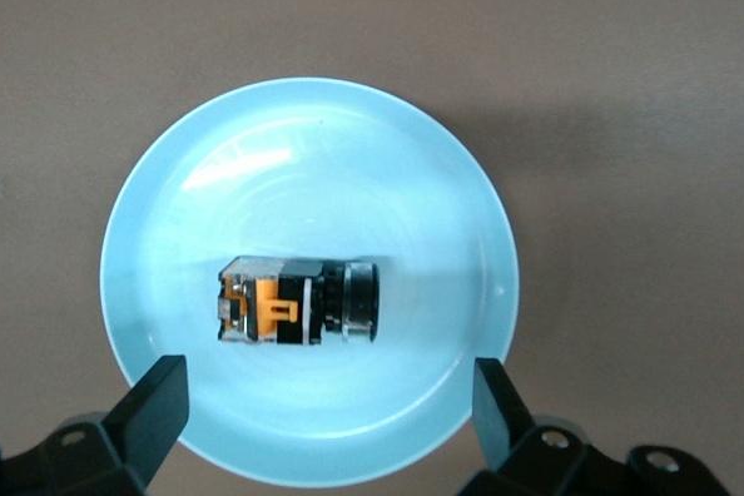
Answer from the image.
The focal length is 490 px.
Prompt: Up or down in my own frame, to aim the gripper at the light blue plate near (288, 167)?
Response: up

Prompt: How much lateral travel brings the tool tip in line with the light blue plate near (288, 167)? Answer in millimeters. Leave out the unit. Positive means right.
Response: -23

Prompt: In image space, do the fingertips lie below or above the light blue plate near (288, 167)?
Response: below

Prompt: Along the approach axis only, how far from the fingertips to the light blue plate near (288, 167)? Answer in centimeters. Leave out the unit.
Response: 6.3

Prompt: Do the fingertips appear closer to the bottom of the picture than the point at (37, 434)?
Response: no

